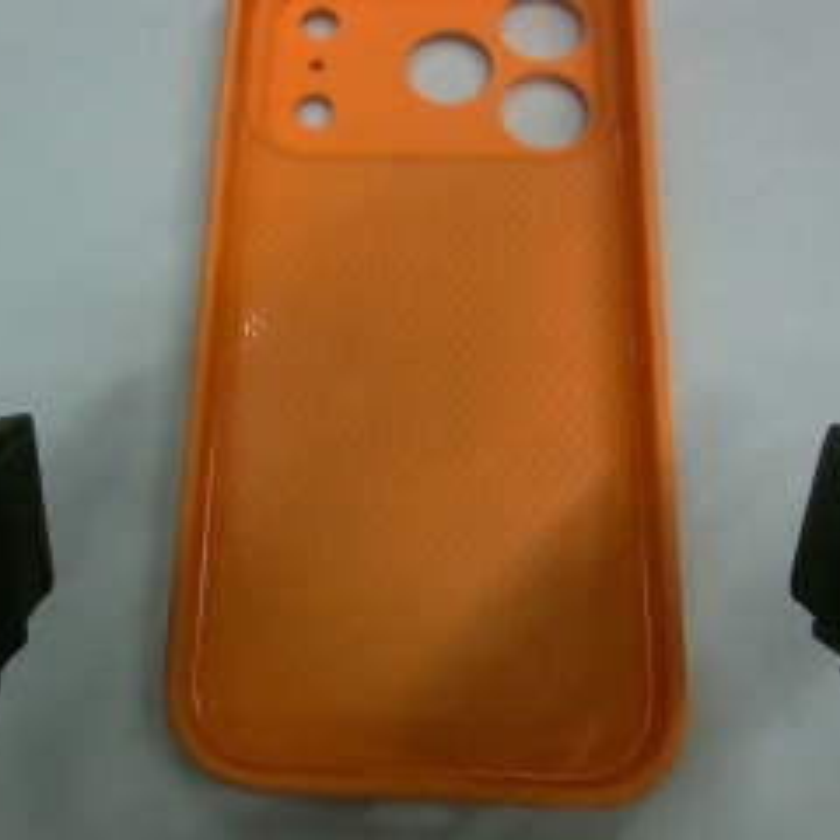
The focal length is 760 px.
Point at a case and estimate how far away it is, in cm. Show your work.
Location: (432, 421)
Edges: (190, 404), (666, 404)
Span in the image = 666 − 190 = 476 px
True span ≈ 7.8 cm
Depth = focal length × true span / span in the image = 760 × 7.8 / 476 = 12.5 cm
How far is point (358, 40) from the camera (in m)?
0.147
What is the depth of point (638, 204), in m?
0.132
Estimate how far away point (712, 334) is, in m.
0.130
